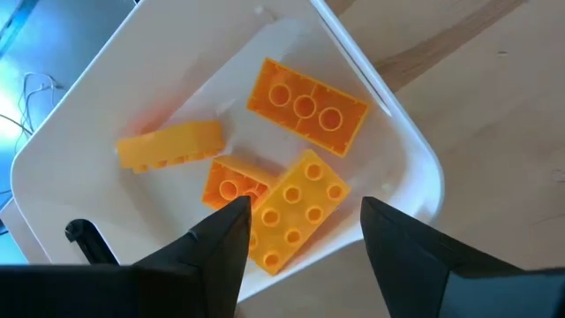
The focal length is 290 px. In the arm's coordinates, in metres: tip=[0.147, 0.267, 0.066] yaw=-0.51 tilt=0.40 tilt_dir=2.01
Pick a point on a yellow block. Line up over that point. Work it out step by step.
Yellow block: at (309, 193)
Going straight down, the gripper lands at: (330, 189)
Offset right in the image ≈ -0.012 m
Offset up in the image ≈ -0.002 m
Image right, in the arm's axes = (cos(yaw), sin(yaw)) = (cos(-0.51), sin(-0.51)) = (0.873, -0.488)
Image up, in the arm's axes = (-sin(yaw), cos(yaw)) = (0.488, 0.873)
Move = offset right * image right + offset up * image up = -0.012 * (0.873, -0.488) + (-0.002) * (0.488, 0.873) = (-0.011, 0.004) m
New position = tip + move = (0.147, 0.267) + (-0.011, 0.004) = (0.136, 0.271) m
Distance to move = sqrt((-0.011)^2 + 0.004^2) = 0.012 m
Lined up already (within 0.02 m)? 0.012 < 0.02, so yes
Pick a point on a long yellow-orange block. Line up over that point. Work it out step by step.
Long yellow-orange block: at (189, 141)
Going straight down, the gripper lands at: (330, 189)
Offset right in the image ≈ -0.089 m
Offset up in the image ≈ 0.025 m
Image right, in the arm's axes = (cos(yaw), sin(yaw)) = (cos(-0.51), sin(-0.51)) = (0.873, -0.488)
Image up, in the arm's axes = (-sin(yaw), cos(yaw)) = (0.488, 0.873)
Move = offset right * image right + offset up * image up = -0.089 * (0.873, -0.488) + 0.025 * (0.488, 0.873) = (-0.065, 0.065) m
New position = tip + move = (0.147, 0.267) + (-0.065, 0.065) = (0.082, 0.332) m
Distance to move = sqrt((-0.065)^2 + 0.065^2) = 0.092 m
Lined up already (within 0.02 m)? 0.092 >= 0.02, so no
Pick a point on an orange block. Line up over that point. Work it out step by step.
Orange block: at (295, 101)
Going straight down, the gripper lands at: (330, 189)
Offset right in the image ≈ -0.023 m
Offset up in the image ≈ 0.047 m
Image right, in the arm's axes = (cos(yaw), sin(yaw)) = (cos(-0.51), sin(-0.51)) = (0.873, -0.488)
Image up, in the arm's axes = (-sin(yaw), cos(yaw)) = (0.488, 0.873)
Move = offset right * image right + offset up * image up = -0.023 * (0.873, -0.488) + 0.047 * (0.488, 0.873) = (0.003, 0.052) m
New position = tip + move = (0.147, 0.267) + (0.003, 0.052) = (0.150, 0.319) m
Distance to move = sqrt(0.003^2 + 0.052^2) = 0.052 m
Lined up already (within 0.02 m)? 0.052 >= 0.02, so no
